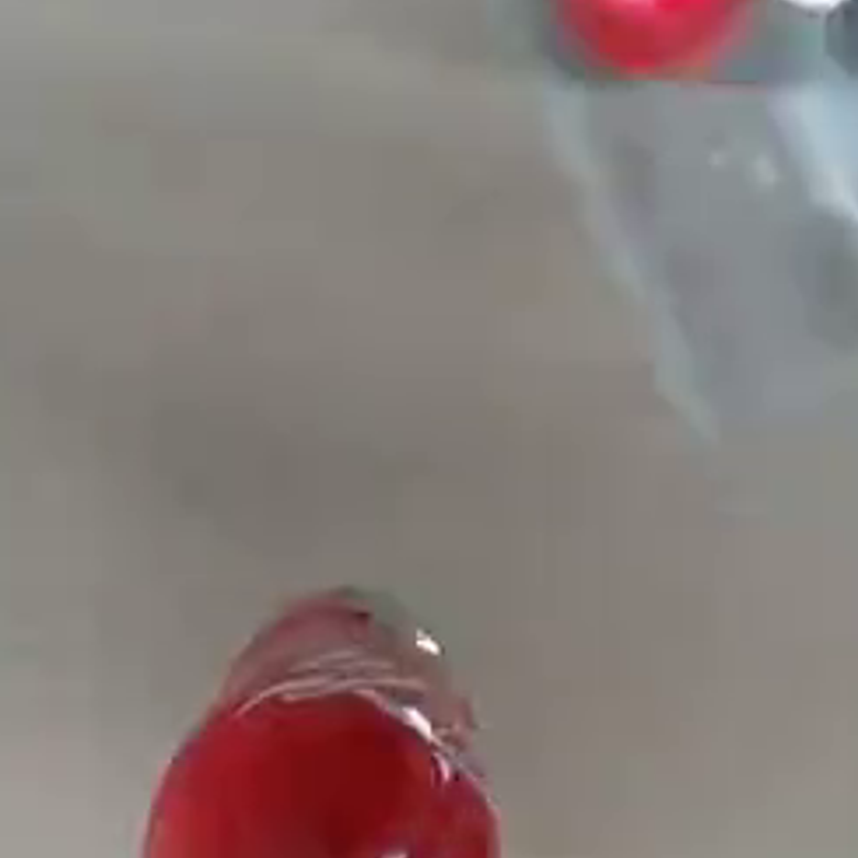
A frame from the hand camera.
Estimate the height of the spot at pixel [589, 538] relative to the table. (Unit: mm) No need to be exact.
0 mm
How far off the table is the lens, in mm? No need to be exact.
506 mm
